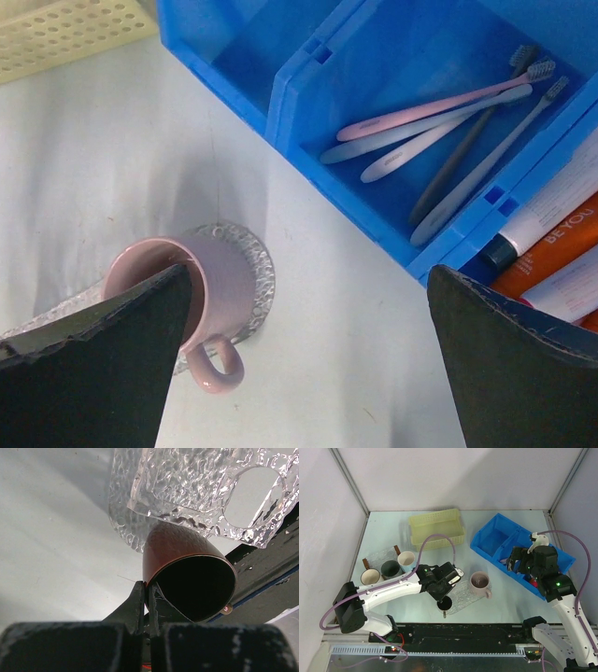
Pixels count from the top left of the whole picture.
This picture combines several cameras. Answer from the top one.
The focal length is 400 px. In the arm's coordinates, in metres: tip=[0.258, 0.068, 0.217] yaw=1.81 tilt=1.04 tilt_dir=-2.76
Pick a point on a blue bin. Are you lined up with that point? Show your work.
Blue bin: pixel (358, 210)
Where the gripper would land if it went straight down: (365, 277)
Offset right in the image ≈ 0.001 m
Offset up in the image ≈ 0.050 m
Image right, in the arm's axes = (cos(yaw), sin(yaw)) = (cos(1.81), sin(1.81)) = (-0.237, 0.972)
Image up, in the arm's axes = (-sin(yaw), cos(yaw)) = (-0.972, -0.237)
Move = offset right × image right + offset up × image up = 0.001 × (-0.237, 0.972) + 0.050 × (-0.972, -0.237) = (-0.049, -0.011) m
Target = tip + move = (0.258, 0.068) + (-0.049, -0.011) = (0.209, 0.057) m
Length of the move = √((-0.049)² + (-0.011)²) = 0.050 m
Lined up (within 0.02 m)? 0.050 ≥ 0.02, so no
